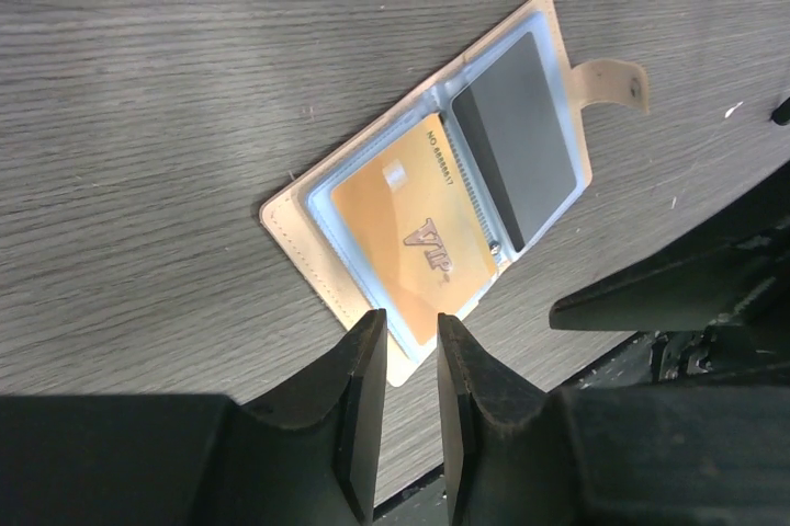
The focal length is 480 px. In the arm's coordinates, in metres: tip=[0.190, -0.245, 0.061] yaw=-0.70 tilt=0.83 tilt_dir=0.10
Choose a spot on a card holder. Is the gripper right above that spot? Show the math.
Card holder: at (403, 224)
Spot straight below the gripper: (339, 282)
Error right in the image ≈ 0.027 m
Error up in the image ≈ 0.020 m
Image right, in the arm's axes = (cos(yaw), sin(yaw)) = (cos(-0.70), sin(-0.70)) = (0.765, -0.644)
Image up, in the arm's axes = (-sin(yaw), cos(yaw)) = (0.644, 0.765)
Move = error right · image right + error up · image up = 0.027 · (0.765, -0.644) + 0.020 · (0.644, 0.765) = (0.034, -0.002) m
New position = tip + move = (0.190, -0.245) + (0.034, -0.002) = (0.224, -0.247) m
Distance to move = √(0.034² + (-0.002)²) = 0.034 m
Lined up (within 0.02 m)? 0.034 ≥ 0.02, so no
